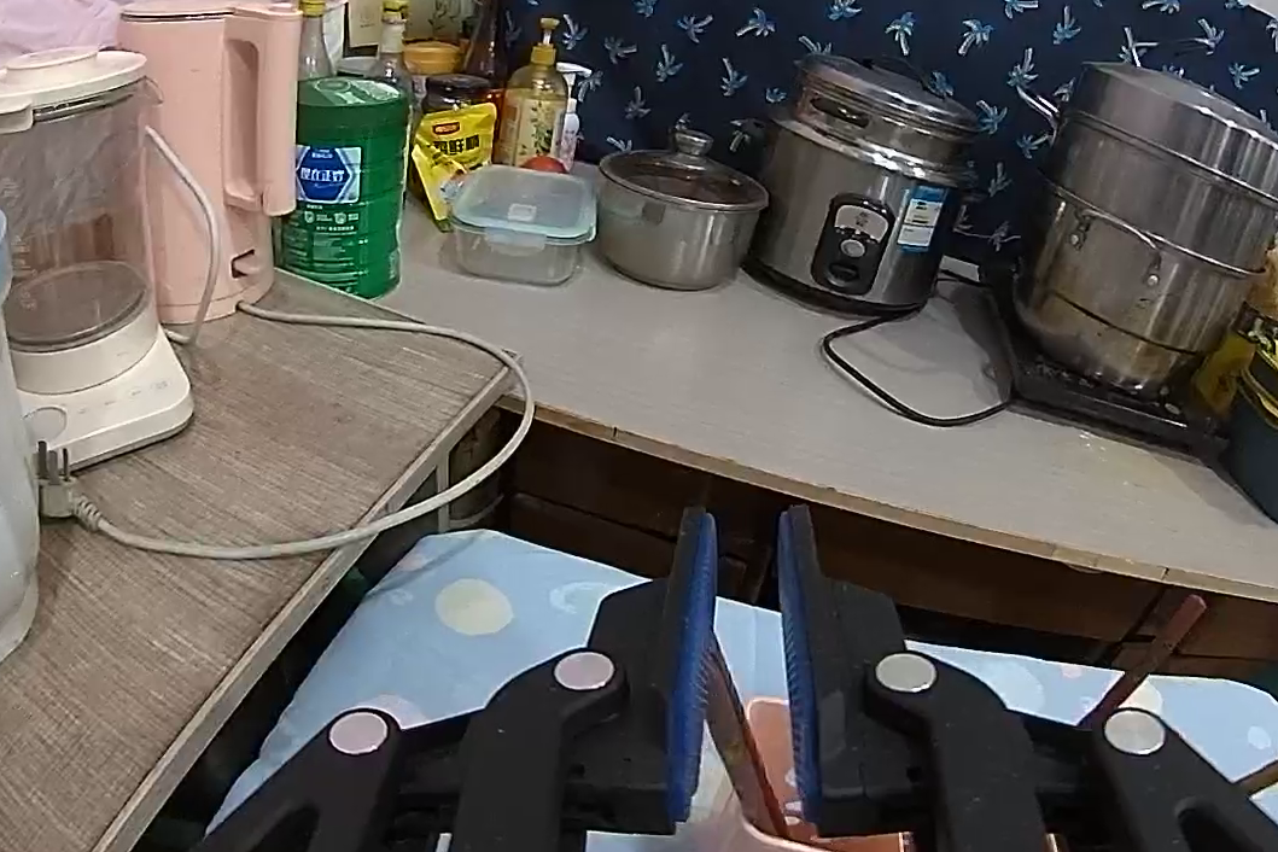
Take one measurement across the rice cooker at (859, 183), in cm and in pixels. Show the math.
Real span ≈ 22.8 cm
Endpoints: (765, 159), (958, 209)
Span in the image = sqrt((958 - 765)^2 + (209 - 159)^2) = 199 px
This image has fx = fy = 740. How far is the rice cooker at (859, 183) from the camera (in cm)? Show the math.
Depth = focal length * real span / span in the image = 740 * 22.8 / 199 = 84.8 cm
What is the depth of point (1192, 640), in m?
0.704
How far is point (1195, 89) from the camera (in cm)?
62.8
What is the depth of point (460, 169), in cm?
82.4
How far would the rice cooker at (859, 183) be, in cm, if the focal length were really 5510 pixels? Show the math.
Depth = focal length * real span / span in the image = 5510 * 22.8 / 199 = 631.3 cm
